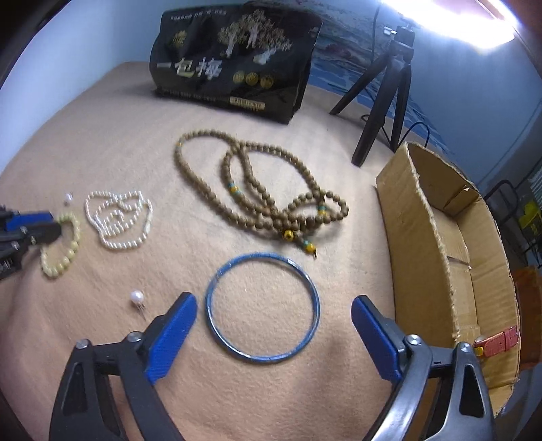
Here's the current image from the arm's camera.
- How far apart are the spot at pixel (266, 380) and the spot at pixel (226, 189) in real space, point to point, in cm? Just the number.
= 14.2
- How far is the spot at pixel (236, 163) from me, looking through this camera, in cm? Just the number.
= 18.3
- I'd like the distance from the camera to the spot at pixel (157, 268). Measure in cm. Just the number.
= 12.2
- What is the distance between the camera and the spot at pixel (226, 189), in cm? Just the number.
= 16.5
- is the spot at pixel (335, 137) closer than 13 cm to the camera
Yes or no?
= no
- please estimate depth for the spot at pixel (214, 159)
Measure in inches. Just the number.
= 7.1
